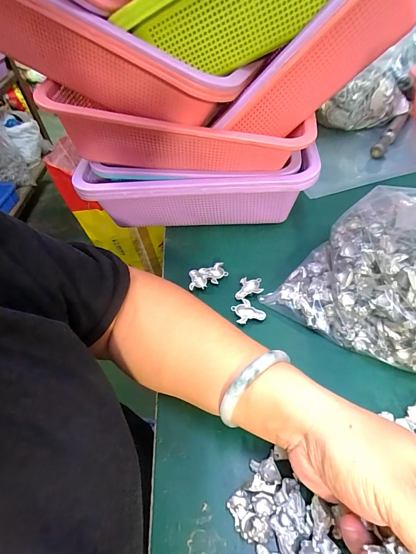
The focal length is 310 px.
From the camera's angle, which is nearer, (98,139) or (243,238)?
(98,139)

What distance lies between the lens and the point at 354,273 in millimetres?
294

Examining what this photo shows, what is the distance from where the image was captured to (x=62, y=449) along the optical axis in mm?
162

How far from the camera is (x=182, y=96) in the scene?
28.6 centimetres

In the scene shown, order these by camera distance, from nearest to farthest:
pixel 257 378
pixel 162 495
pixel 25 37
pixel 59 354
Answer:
pixel 59 354 < pixel 257 378 < pixel 162 495 < pixel 25 37

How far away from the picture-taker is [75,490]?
0.16 m

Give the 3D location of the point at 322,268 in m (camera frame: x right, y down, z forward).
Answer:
(0.126, -0.009, 0.342)

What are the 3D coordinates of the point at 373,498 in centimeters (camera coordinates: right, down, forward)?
(8.3, 11.0, 15.5)

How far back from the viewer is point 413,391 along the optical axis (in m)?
0.28

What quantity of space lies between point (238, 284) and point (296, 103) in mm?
198

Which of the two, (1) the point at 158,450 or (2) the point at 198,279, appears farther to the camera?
(2) the point at 198,279

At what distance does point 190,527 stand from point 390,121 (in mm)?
688

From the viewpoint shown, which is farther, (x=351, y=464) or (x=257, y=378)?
(x=257, y=378)

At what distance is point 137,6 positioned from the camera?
0.26 metres

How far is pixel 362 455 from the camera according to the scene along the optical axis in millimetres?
164

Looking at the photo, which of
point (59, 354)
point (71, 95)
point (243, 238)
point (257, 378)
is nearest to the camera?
point (59, 354)

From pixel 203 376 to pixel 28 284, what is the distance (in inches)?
5.38

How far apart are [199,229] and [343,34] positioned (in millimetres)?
259

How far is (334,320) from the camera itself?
12.63 inches

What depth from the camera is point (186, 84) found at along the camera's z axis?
0.27 meters

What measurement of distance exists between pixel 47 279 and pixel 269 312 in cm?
22.4

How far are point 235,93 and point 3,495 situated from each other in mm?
330

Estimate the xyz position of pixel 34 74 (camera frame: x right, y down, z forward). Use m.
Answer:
(-1.209, -1.413, 2.173)
